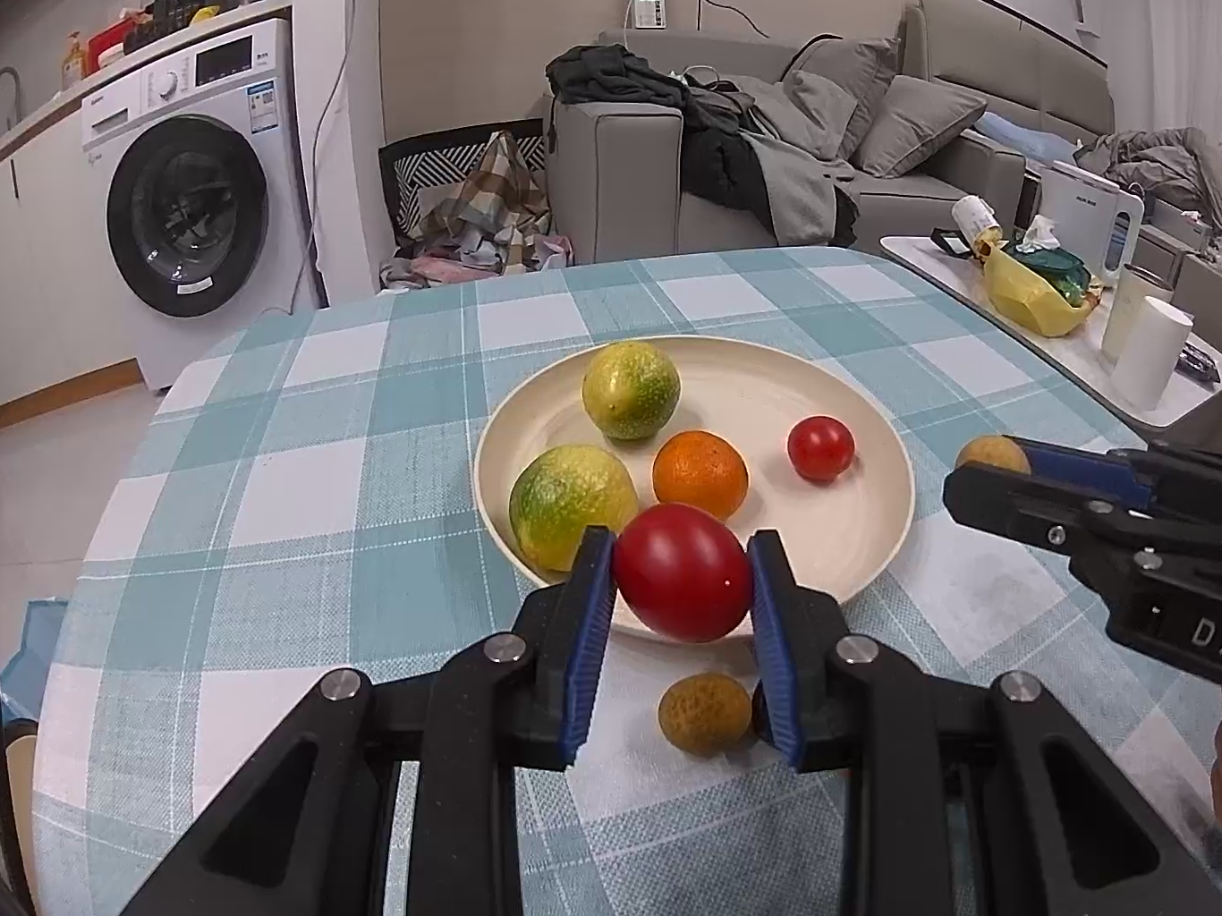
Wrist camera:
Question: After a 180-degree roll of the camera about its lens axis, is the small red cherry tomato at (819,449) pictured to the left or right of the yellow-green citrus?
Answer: Left.

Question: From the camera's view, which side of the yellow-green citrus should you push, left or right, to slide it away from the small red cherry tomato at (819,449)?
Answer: Right.

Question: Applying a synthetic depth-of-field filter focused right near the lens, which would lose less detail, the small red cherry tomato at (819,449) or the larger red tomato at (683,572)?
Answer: The larger red tomato.

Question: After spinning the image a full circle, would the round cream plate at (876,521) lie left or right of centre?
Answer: Right.

